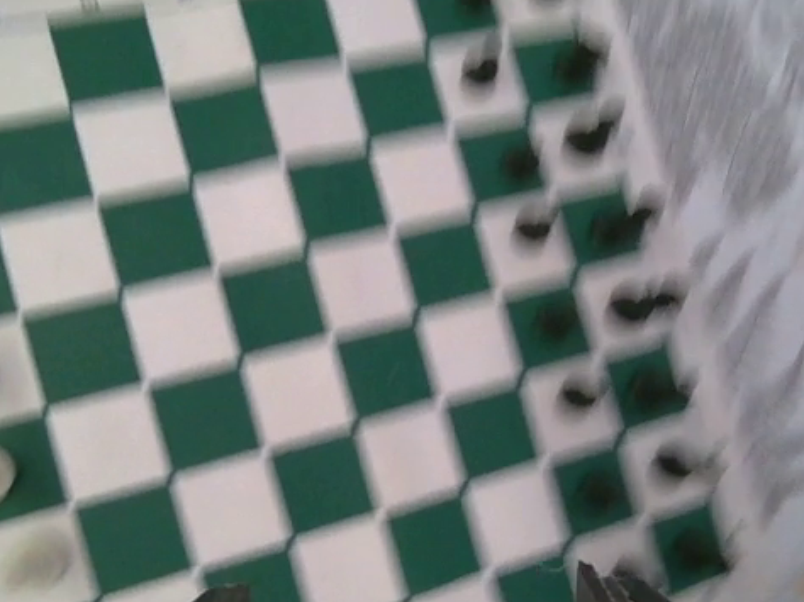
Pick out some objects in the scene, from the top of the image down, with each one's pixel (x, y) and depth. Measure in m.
- black chess piece: [580, 61]; 0.327 m
- black chess piece: [592, 138]; 0.325 m
- black chess piece: [521, 163]; 0.319 m
- black chess piece: [533, 224]; 0.316 m
- black chess piece: [621, 229]; 0.326 m
- black chess piece: [555, 321]; 0.316 m
- black chess piece: [647, 387]; 0.322 m
- black chess piece: [577, 394]; 0.316 m
- black chess piece: [672, 462]; 0.324 m
- black chess piece: [597, 489]; 0.314 m
- black chess piece: [692, 550]; 0.322 m
- white chess pawn: [44, 558]; 0.267 m

